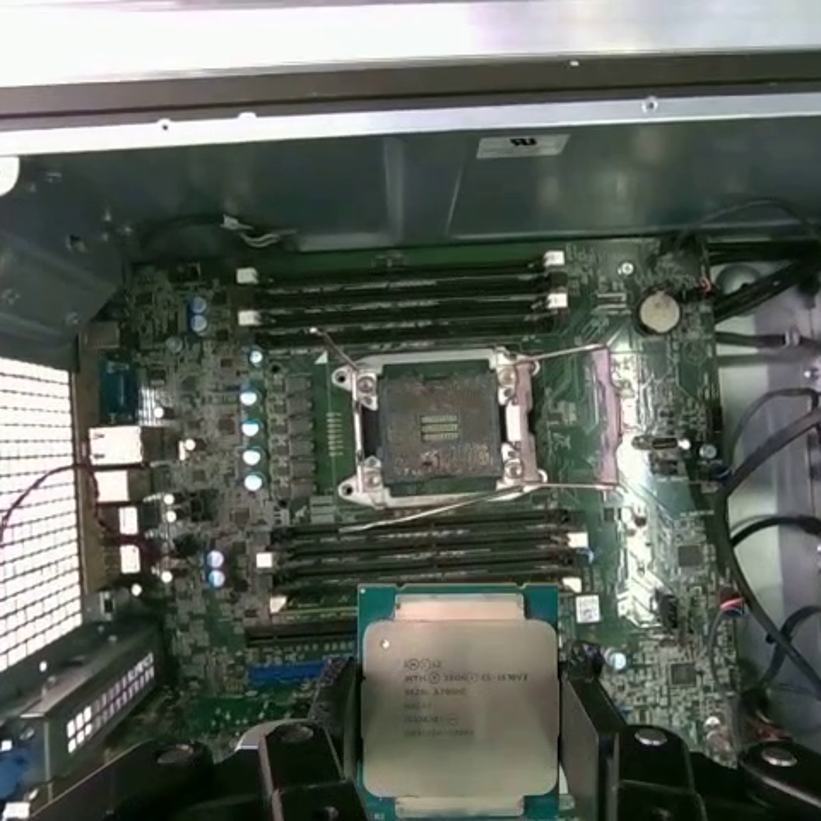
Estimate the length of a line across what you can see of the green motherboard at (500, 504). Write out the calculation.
True span ≈ 26.4 cm
Edges: (166, 514), (701, 498)
Span in pixels = √((701 − 166)² + (514 − 498)²) = 535 px
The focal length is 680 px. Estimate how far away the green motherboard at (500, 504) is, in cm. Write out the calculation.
Distance = focal length × true span ÷ span in pixels = 680 × 26.4 ÷ 535 = 33.6 cm
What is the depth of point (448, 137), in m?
0.20
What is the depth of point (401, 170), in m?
0.24
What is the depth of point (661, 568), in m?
0.34
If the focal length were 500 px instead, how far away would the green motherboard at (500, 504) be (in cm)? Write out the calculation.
Distance = focal length × true span ÷ span in pixels = 500 × 26.4 ÷ 535 = 24.7 cm
